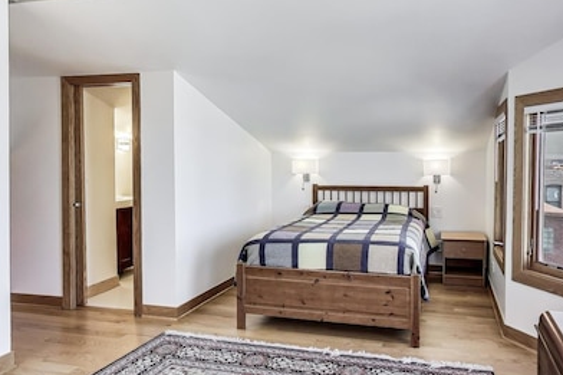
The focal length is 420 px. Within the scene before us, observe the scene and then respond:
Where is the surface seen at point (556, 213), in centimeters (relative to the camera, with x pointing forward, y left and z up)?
(267, -189, -18)

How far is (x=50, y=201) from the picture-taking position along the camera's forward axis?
4.29 m

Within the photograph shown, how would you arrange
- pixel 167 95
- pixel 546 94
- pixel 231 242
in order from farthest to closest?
pixel 231 242 > pixel 167 95 > pixel 546 94

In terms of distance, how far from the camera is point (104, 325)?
3.69 m

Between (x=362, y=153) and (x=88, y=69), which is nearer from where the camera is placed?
(x=88, y=69)

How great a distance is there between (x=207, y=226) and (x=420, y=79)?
7.79 feet

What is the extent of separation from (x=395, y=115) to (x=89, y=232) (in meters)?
3.28

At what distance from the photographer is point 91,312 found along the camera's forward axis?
407 cm

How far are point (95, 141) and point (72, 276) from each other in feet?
4.54

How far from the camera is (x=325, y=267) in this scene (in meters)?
3.23

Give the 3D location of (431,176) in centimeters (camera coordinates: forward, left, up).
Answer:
(499, -185, 14)

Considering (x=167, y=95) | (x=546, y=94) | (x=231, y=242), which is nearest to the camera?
(x=546, y=94)

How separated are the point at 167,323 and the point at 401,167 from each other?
3188 millimetres

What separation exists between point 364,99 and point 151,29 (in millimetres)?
1768

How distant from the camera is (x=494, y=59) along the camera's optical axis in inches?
112

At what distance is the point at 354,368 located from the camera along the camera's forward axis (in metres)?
2.56

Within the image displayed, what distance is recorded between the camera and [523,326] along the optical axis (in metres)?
2.77

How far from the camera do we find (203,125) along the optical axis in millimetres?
4164

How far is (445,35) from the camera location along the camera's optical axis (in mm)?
2674

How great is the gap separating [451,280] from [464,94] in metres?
2.10

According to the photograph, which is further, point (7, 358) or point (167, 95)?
point (167, 95)

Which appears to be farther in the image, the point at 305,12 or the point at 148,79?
the point at 148,79

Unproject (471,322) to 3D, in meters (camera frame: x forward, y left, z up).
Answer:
(3.28, -1.58, -1.12)
